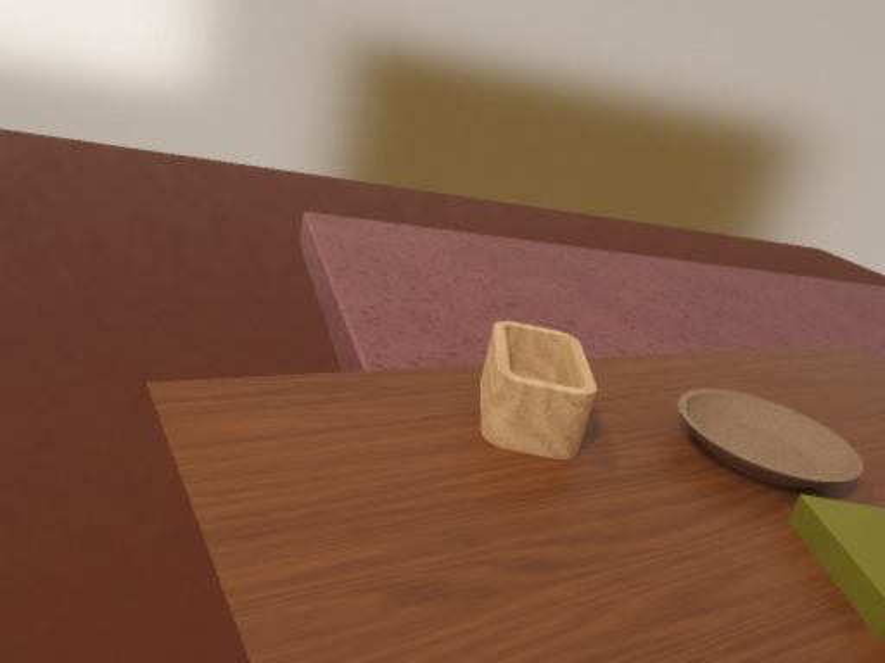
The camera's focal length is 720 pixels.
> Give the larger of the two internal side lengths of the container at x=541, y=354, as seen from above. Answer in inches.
approximately 2.4 inches
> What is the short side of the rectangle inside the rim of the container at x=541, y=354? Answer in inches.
approximately 1.3 inches
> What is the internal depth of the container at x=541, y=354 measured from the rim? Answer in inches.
approximately 1.0 inches
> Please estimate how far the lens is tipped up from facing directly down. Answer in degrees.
approximately 69°
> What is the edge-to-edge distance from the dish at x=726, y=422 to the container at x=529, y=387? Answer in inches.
approximately 2.0 inches
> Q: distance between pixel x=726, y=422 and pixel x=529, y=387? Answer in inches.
approximately 5.3 inches
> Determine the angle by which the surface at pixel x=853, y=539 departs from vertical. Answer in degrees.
approximately 89°
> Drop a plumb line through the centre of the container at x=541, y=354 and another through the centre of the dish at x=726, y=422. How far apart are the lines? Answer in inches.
approximately 4.5 inches
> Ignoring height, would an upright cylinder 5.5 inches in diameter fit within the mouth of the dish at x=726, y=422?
no
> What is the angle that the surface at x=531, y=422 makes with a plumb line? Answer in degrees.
approximately 0°
